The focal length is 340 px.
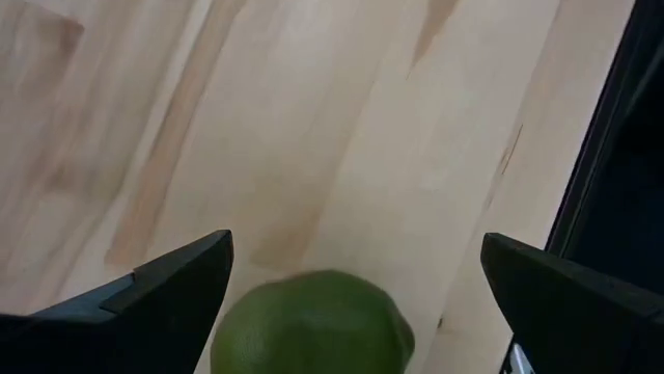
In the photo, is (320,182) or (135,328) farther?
(320,182)

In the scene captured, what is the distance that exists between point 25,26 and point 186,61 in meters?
0.064

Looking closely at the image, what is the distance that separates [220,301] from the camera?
0.097 metres

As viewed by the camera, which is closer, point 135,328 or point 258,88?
point 135,328

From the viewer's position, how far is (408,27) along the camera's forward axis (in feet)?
0.600

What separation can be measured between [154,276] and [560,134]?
23.4 cm

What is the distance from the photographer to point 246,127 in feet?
0.544

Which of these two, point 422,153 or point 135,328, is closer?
point 135,328

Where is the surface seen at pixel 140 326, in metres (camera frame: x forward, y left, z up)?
(0.063, 0.036, -0.026)

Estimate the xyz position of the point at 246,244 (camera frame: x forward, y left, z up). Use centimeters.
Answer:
(16.9, 4.4, -2.7)

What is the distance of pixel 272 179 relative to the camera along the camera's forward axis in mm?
170

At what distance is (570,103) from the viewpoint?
21.0 cm

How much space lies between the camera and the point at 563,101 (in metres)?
0.209

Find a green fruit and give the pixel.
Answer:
(310, 322)

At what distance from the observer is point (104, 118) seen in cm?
15.1

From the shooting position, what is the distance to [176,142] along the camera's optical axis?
0.159 metres

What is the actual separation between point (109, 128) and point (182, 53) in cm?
4.8

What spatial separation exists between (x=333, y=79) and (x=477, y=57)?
8.8cm
